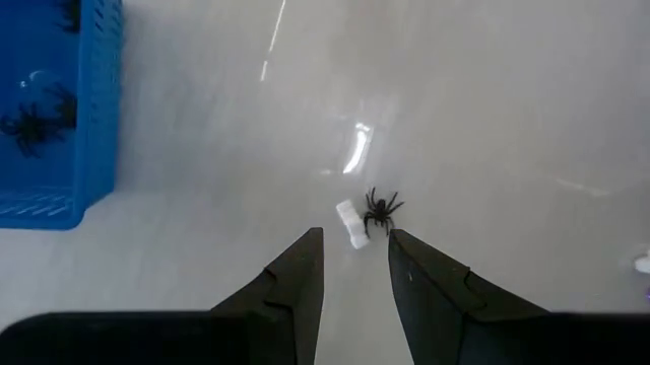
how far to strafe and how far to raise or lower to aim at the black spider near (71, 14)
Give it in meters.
0.168 left, 0.086 up
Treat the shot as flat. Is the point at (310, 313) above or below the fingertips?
below
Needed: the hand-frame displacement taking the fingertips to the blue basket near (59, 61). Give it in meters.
0.176 left, 0.059 up, 0.118 forward
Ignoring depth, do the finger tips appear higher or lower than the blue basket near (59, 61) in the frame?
lower
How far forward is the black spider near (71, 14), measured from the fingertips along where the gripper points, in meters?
0.127
